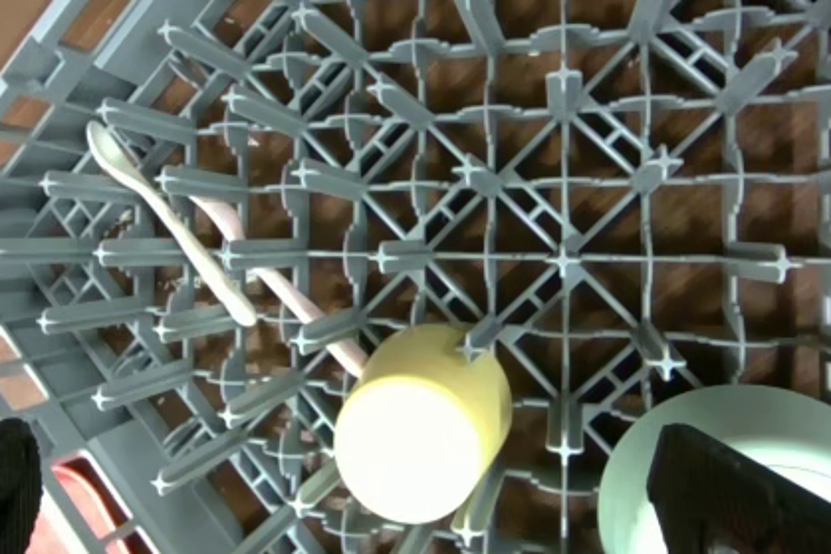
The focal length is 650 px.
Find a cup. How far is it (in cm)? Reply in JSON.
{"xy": [421, 423], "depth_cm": 24.4}
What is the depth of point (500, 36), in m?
0.331
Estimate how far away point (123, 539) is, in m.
0.359
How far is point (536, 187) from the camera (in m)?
0.332
